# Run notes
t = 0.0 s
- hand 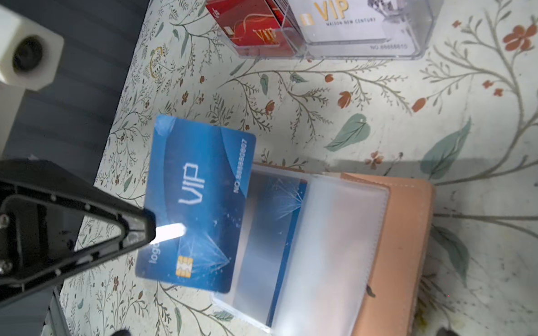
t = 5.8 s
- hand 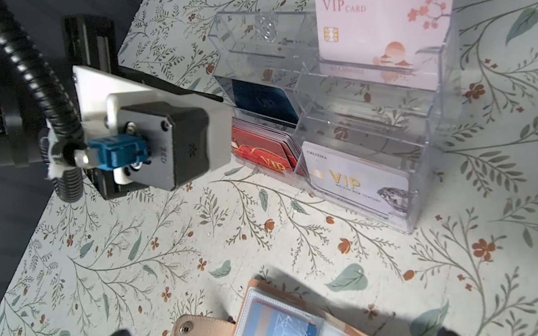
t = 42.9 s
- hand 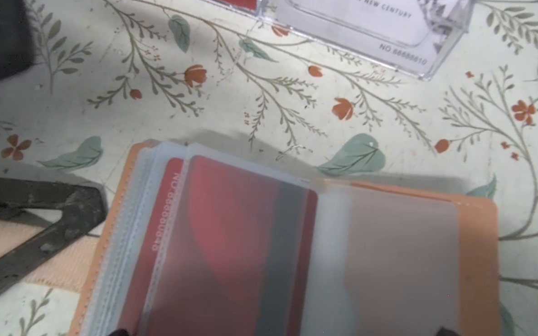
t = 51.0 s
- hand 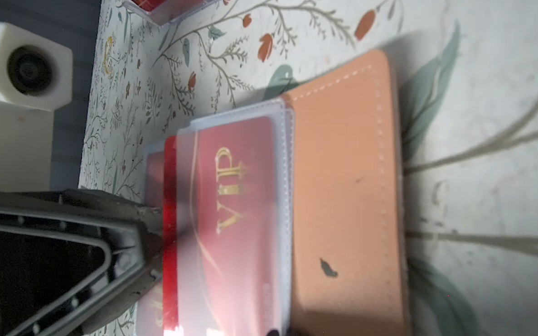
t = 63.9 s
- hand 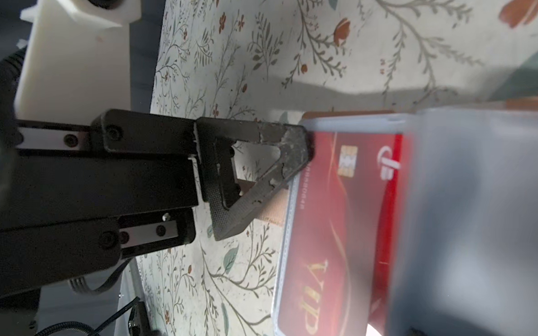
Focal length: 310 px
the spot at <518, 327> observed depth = 6.6cm
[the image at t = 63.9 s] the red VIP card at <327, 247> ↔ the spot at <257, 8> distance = 18.5cm
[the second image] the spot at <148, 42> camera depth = 55.4cm
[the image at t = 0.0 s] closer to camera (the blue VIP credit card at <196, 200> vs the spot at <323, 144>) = the blue VIP credit card at <196, 200>
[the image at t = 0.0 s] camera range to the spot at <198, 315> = 27.0cm
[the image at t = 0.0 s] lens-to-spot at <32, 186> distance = 15.4cm
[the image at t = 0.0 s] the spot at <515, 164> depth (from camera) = 12.9cm
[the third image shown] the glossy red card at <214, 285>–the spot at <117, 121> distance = 9.4cm
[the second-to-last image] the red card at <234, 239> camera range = 10.7cm
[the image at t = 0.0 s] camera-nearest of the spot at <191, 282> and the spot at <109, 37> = the spot at <191, 282>
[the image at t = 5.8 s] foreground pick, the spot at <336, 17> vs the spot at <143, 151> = the spot at <143, 151>
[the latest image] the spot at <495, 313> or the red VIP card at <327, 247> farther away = the red VIP card at <327, 247>
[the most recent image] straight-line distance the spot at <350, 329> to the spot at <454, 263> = 4.5cm
